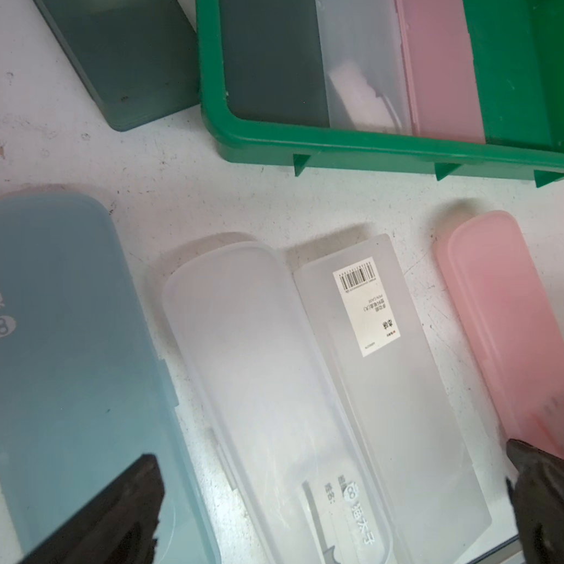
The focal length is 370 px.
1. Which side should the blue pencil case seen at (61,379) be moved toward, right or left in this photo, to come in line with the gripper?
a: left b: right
b
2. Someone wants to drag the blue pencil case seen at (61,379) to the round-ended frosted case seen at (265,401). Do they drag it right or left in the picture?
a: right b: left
a
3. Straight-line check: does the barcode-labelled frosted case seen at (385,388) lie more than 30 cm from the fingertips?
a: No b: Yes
a
